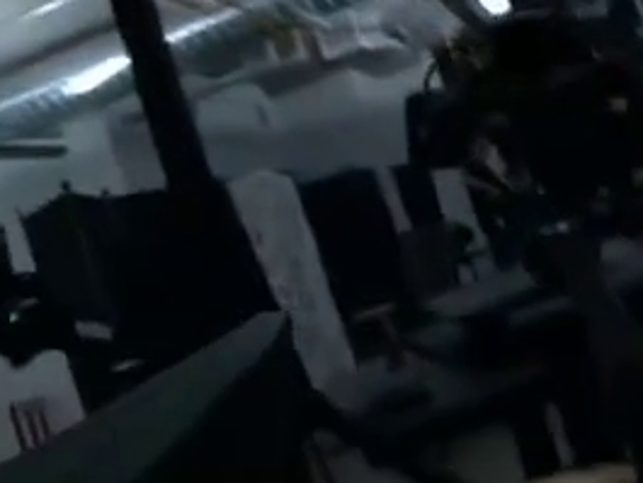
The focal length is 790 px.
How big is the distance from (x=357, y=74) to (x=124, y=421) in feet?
17.846

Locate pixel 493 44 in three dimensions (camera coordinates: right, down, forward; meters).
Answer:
(0.132, -0.150, 0.587)

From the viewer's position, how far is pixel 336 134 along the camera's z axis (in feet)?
17.748

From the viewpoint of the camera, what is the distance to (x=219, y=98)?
5.442 m

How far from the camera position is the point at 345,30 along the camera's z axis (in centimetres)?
536.8

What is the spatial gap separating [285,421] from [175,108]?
2.462 feet

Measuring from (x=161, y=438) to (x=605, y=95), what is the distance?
0.517m

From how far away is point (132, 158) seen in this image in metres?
5.189

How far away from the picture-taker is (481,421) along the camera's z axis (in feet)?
3.729

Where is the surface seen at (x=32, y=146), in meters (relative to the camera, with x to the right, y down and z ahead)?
(-1.820, -0.616, 5.383)

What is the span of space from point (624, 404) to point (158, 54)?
1.859 ft

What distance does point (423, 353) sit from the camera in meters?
1.509

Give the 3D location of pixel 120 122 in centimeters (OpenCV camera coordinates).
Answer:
(-126.6, -77.2, 531.2)

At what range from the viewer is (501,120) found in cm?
55.6

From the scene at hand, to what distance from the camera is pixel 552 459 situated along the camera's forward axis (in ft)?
3.743

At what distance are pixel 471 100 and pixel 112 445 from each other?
0.537m

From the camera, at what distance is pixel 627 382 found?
694 millimetres

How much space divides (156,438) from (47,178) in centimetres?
561.9
